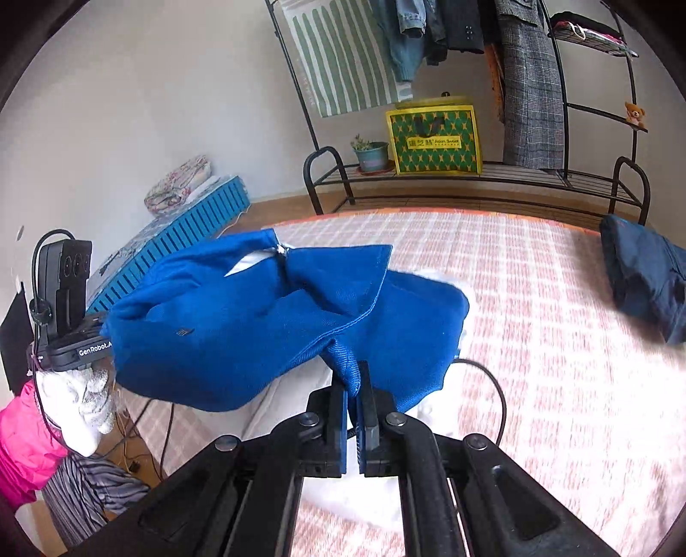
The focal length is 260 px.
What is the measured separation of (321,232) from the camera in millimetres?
604

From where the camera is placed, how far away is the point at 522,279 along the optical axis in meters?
0.33

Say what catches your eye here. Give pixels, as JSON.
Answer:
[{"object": "dark navy garment", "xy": [643, 274]}]

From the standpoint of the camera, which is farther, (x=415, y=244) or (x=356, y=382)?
(x=415, y=244)

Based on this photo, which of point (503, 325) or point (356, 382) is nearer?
point (356, 382)

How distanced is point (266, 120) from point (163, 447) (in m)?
1.87

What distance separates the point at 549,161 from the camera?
0.59m

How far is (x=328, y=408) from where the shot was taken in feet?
0.29

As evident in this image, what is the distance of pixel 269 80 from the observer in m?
1.21

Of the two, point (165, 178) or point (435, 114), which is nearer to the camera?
point (435, 114)

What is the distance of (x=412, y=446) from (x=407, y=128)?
3.373 feet

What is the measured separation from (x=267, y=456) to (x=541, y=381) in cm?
27.8

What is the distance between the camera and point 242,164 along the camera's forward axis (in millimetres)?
1815

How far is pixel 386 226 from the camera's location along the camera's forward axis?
0.53 m

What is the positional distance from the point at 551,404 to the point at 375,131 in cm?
145.7

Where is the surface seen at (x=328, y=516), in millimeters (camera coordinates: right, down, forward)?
(-17, 206, 184)

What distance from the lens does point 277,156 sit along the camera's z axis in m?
1.66

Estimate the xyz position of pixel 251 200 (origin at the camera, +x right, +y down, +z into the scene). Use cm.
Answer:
(-81.2, -82.7, 205.9)
